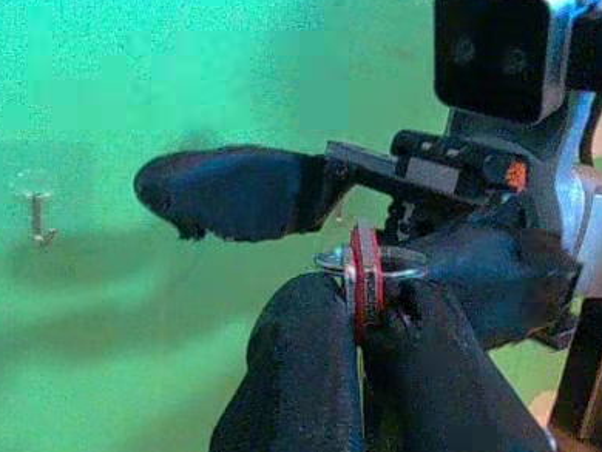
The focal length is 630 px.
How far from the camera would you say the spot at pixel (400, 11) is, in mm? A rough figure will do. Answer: approx. 416 mm
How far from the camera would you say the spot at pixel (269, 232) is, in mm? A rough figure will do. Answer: approx. 190 mm
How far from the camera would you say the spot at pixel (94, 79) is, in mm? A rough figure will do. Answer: approx. 322 mm
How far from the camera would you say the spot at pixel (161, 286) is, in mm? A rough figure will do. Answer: approx. 375 mm
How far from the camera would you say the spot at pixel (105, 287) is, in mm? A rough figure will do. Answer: approx. 356 mm
